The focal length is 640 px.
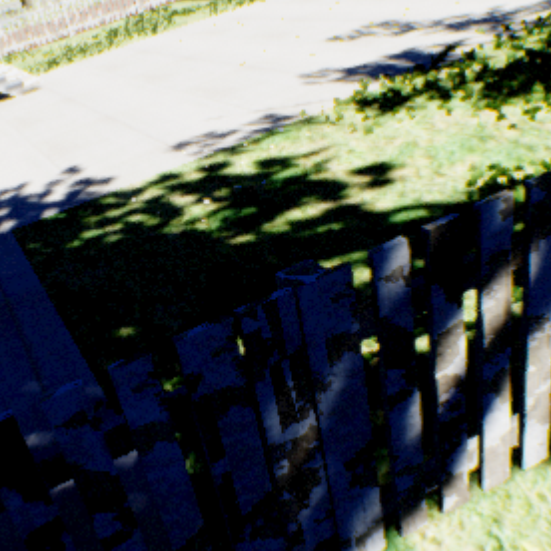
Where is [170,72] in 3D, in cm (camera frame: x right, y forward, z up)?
(-197, 1164, 370)

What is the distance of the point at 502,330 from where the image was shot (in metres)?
2.37

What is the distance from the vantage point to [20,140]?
31.3 feet

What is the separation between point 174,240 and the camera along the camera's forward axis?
5.35m

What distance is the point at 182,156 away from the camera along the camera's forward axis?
23.8 ft

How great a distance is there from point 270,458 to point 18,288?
3.72 m

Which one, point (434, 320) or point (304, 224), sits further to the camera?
point (304, 224)

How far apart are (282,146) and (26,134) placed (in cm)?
507

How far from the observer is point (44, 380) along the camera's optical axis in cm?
386

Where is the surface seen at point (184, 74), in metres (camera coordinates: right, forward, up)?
(-1.65, 11.21, 3.51)

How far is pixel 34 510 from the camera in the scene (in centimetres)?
165

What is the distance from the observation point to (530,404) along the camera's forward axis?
262 centimetres

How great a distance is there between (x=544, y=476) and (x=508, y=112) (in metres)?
4.48

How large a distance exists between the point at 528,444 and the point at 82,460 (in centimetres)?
181

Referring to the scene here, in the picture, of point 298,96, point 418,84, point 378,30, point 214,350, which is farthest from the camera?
point 378,30

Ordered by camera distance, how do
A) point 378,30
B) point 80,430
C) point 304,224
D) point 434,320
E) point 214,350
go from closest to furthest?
point 80,430 → point 214,350 → point 434,320 → point 304,224 → point 378,30

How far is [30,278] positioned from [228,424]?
12.6 feet

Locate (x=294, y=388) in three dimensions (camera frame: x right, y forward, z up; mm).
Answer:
(43, 1977, -343)

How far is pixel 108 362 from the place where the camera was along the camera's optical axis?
3.94m

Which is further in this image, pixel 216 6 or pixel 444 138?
pixel 216 6

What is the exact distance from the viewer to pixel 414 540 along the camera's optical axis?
8.58 feet

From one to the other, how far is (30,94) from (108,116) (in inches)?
171

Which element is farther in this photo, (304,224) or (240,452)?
(304,224)
